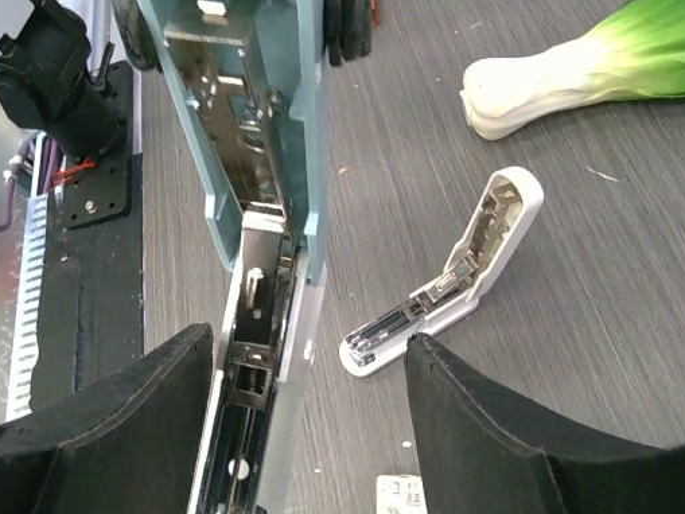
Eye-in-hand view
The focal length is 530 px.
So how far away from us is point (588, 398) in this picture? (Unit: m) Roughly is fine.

0.33 m

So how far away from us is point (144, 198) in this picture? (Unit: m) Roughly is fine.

0.48 m

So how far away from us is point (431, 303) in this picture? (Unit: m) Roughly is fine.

0.35 m

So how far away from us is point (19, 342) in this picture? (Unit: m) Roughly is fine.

0.44 m

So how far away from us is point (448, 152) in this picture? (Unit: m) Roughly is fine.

0.43 m

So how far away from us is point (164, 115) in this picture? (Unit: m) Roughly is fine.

0.52 m

